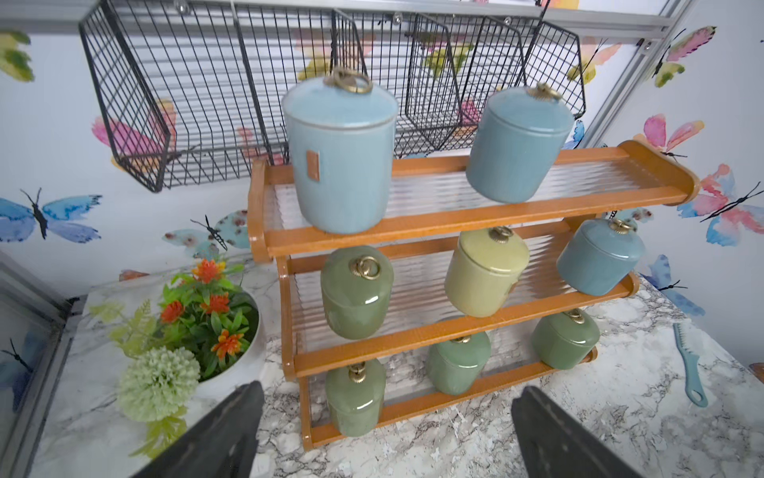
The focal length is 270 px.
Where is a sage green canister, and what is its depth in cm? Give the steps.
Position in the image: (566, 332)
Edges: (541, 360), (586, 313)
Span in pixels = √((586 − 541)² + (360 − 313)²) = 65 px
True span ≈ 9.8 cm
Distance = focal length × true span ÷ span in pixels = 270 × 9.8 ÷ 65 = 40.7 cm
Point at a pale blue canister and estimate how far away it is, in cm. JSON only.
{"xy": [340, 113], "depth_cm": 16.3}
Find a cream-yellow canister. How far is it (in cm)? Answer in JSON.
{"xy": [492, 256], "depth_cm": 28.4}
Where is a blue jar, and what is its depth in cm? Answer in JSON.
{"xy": [603, 251], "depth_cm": 33.4}
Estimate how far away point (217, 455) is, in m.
0.071
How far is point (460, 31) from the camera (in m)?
0.404
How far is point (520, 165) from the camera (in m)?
0.238
